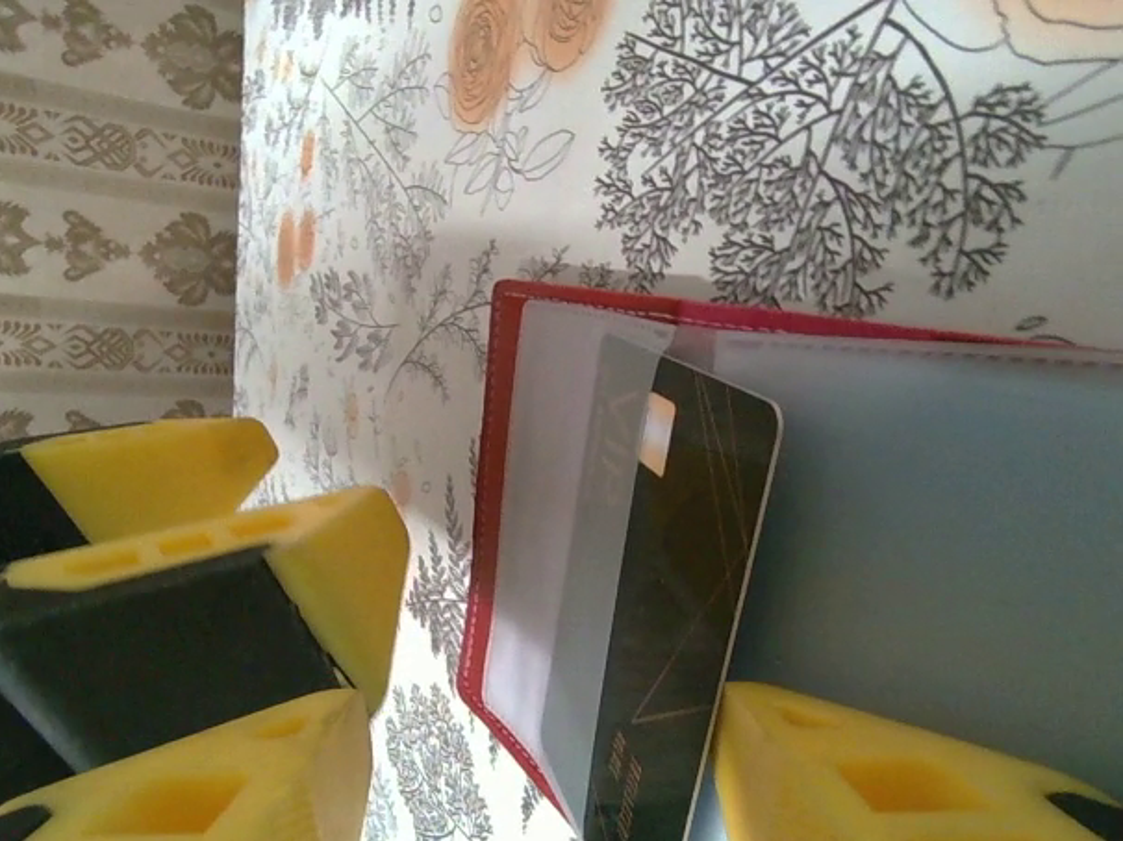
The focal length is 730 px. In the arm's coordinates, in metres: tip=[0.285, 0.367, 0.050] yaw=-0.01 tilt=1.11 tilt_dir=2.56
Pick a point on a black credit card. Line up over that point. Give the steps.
Black credit card: at (688, 614)
Where the gripper would land: (672, 694)
Offset right in the picture ≈ 0.005 m
Offset up in the picture ≈ 0.011 m
Picture right, in the arm's axes = (cos(yaw), sin(yaw)) = (cos(-0.01), sin(-0.01)) = (1.000, -0.010)
Picture up, in the arm's axes = (-sin(yaw), cos(yaw)) = (0.010, 1.000)
Move = offset right · picture right + offset up · picture up = 0.005 · (1.000, -0.010) + 0.011 · (0.010, 1.000) = (0.005, 0.011) m
New position = tip + move = (0.285, 0.367) + (0.005, 0.011) = (0.290, 0.378) m
Length of the move = √(0.005² + 0.011²) = 0.012 m
Lined up before moving (within 0.02 m)? 0.012 < 0.02, so yes
